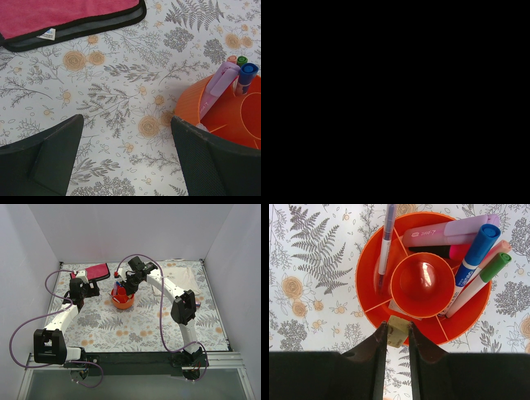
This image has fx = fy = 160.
For the next grasp on the lilac highlighter at pixel (218, 81), shift left or shift right?
Answer: right
For the next grasp on the blue-capped marker at pixel (246, 73), shift left or shift right?
Answer: right
For the next grasp on the tub at pixel (192, 108), shift left or shift right?
Answer: right
